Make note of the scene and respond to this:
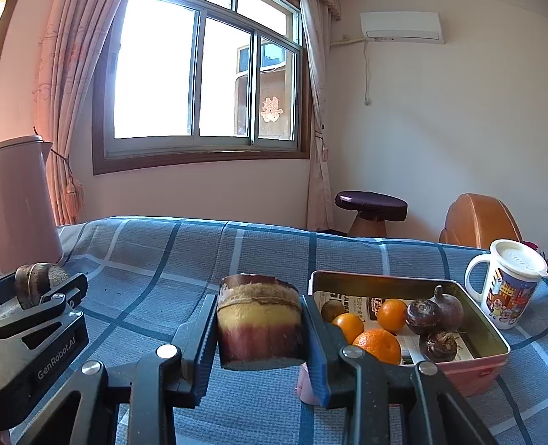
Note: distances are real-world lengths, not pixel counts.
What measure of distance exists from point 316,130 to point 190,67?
1.327 metres

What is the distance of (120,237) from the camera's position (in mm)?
368

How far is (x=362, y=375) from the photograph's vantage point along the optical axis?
0.063 m

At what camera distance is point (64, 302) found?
106 mm

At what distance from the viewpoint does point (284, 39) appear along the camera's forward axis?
180.8cm

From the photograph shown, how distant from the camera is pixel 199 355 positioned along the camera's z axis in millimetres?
73

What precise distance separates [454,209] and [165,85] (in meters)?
1.942

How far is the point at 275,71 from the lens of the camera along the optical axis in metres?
1.923

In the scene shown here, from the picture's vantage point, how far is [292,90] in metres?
2.099

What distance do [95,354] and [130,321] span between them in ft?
0.205

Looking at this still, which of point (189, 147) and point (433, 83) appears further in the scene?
point (433, 83)

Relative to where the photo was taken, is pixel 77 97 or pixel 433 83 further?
pixel 433 83

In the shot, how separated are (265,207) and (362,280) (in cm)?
171.4

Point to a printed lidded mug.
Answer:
(509, 282)

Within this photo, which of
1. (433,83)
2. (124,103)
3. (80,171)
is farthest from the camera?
(433,83)

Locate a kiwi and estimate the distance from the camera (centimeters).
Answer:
[332, 307], 25.9 centimeters

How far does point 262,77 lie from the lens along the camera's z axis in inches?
71.41

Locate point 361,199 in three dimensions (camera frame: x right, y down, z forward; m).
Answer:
(0.668, -0.177, 1.903)

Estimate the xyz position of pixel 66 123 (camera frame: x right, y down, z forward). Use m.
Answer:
(-0.768, -0.392, 0.688)
